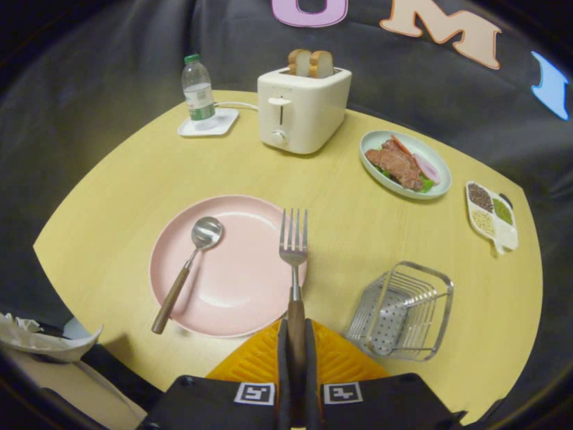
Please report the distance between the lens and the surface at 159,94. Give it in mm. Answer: 672 millimeters
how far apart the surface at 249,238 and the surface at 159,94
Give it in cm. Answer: 84.2 centimeters
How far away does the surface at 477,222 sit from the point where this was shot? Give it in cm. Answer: 31.4 centimeters
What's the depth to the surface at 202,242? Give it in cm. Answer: 29.2 centimeters
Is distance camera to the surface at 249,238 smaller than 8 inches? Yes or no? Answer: no
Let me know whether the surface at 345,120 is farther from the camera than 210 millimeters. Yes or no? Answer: yes
